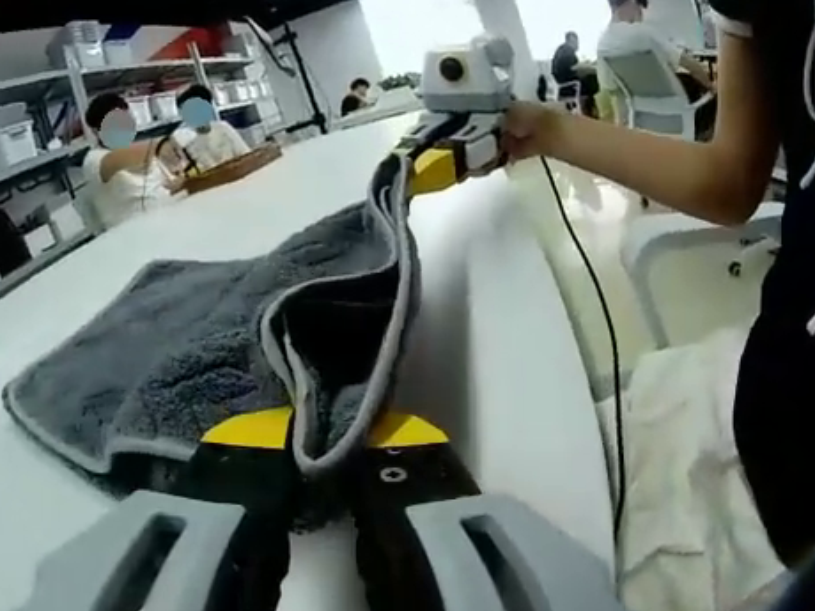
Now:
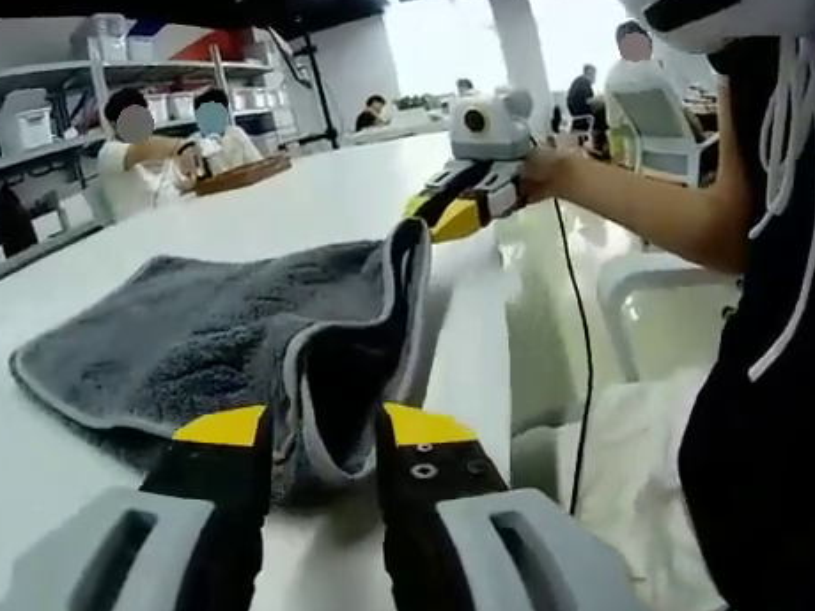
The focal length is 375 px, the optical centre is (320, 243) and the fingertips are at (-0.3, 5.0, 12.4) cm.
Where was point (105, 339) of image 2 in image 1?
[104, 362]
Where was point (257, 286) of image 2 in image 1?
[258, 278]
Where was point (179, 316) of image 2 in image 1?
[183, 328]
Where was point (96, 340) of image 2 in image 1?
[95, 364]
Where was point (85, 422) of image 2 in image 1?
[90, 466]
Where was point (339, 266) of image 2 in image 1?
[345, 238]
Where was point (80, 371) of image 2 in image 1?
[80, 404]
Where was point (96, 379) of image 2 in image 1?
[97, 413]
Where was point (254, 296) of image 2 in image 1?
[257, 291]
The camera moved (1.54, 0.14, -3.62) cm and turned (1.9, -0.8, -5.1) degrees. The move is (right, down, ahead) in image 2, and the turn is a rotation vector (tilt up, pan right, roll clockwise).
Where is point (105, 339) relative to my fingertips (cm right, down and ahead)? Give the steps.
Match in image 1: (104, 362)
Lens distortion: large, but it has little effect on this depth
Corrected for the turn = (104, 362) rotated by (-1.9, 0.8, 5.1) degrees = (98, 355)
Shift in y = 355 - 339 = 16 px
Pixels from centre = 355 - 243 = 112 px
Depth = (focal length · move down - pixels from centre · move ahead) / shift = (375 · 0.14 - 112 · (-3.62)) / 16 = (52.5 - (-405.44)) / 16 = 457.94 / 16 = 28.6 cm
Right of the camera ≈ -19.2 cm
Down from the camera ≈ 8.6 cm
From the fingertips = (right, down, depth) - fingertips = (-19.2, 8.6, 28.6) - (-0.3, 5.0, 12.4) = (-18.9, 3.6, 16.2) cm
Would the fingertips close on that exact spot? no
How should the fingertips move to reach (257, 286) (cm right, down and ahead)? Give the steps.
Match in image 1: (258, 278)
Lens distortion: small
Corrected for the turn = (258, 278) rotated by (-1.9, 0.8, 5.1) degrees = (260, 285)
Shift in x = 260 - 257 = 3 px, too small to triangulate
Depth by eye ≈ 29.4 cm
Right of the camera = (x - centre x) · depth / focal length = (257 - 320) · 29.4 / 375 = -4.9 cm
Down from the camera = (y - centre y) · depth / focal length = (286 - 243) · 29.4 / 375 = 3.4 cm
From the fingertips = (right, down, depth) - fingertips = (-4.9, 3.4, 29.4) - (-0.3, 5.0, 12.4) = (-4.6, -1.6, 17.0) cm
Would the fingertips close on that exact spot? no
